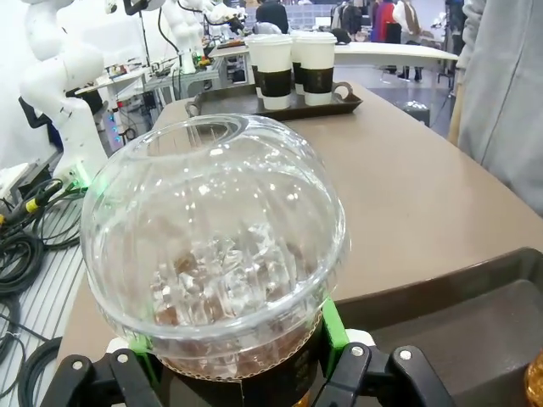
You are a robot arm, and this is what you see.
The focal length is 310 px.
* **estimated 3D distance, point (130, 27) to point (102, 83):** 54.3 cm
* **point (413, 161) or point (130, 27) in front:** Point (413, 161)
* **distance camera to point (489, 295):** 22.8 cm
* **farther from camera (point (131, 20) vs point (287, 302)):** Point (131, 20)
